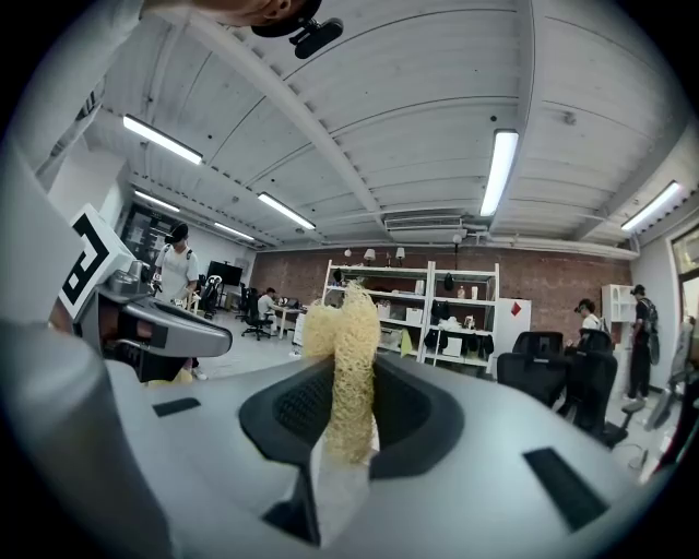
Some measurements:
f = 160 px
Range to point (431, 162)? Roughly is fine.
Roughly 1.6 m.
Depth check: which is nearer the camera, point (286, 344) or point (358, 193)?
Point (358, 193).
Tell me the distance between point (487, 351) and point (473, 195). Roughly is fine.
Roughly 2.1 m.
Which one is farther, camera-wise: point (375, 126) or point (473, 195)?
Point (473, 195).
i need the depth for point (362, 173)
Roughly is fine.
Roughly 2.0 m.
